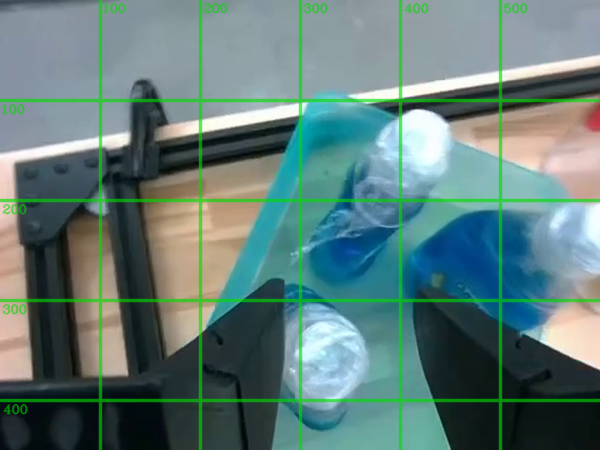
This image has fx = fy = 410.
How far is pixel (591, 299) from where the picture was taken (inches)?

12.7

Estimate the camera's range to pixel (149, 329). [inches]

11.4

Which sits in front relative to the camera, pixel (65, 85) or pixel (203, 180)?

pixel (203, 180)

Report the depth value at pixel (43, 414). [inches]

1.4

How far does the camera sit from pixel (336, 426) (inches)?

11.2

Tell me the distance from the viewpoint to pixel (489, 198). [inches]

12.4

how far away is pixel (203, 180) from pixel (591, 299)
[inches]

13.4

